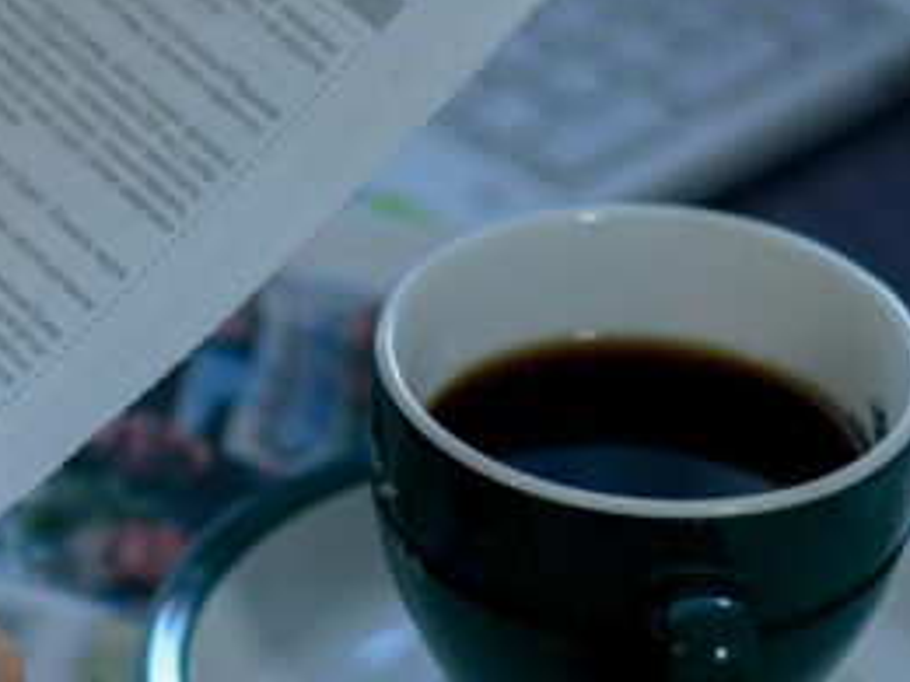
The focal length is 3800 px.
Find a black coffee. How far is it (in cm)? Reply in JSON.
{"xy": [649, 421], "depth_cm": 62.2}
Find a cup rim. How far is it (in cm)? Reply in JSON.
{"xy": [652, 505], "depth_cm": 55.8}
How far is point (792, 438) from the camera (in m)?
0.612
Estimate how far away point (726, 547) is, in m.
0.559
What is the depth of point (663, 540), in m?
0.559
